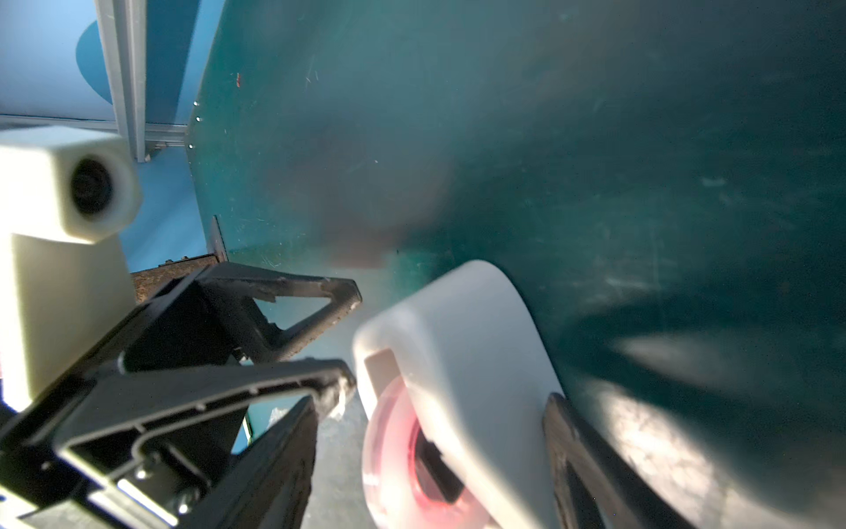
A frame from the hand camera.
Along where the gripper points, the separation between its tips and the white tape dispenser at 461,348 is 0.7 centimeters.
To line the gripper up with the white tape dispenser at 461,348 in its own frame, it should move 1.2 centimeters to the right and 2.4 centimeters up.
